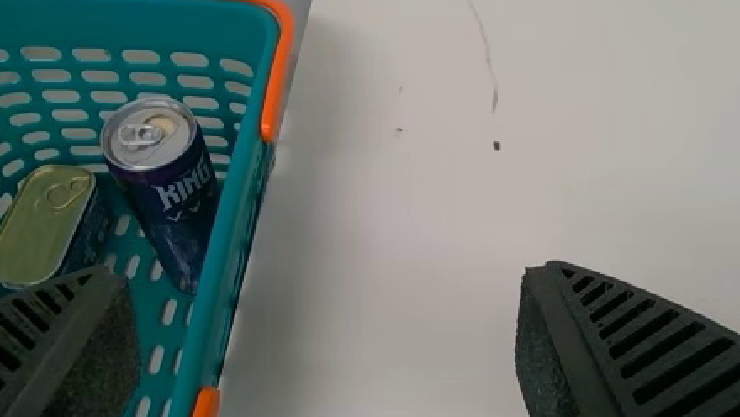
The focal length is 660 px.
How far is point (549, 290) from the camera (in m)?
0.109
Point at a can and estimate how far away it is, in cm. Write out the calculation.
Pixel: (153, 142)
Edge pixels: (135, 211), (212, 169)
Size in the image = √((212 − 135)² + (211 − 169)²) = 88 px
Actual size ≈ 5.1 cm
Distance = focal length × actual size ÷ size in the image = 660 × 5.1 ÷ 88 = 38.2 cm
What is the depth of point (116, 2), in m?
0.406
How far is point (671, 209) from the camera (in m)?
0.361
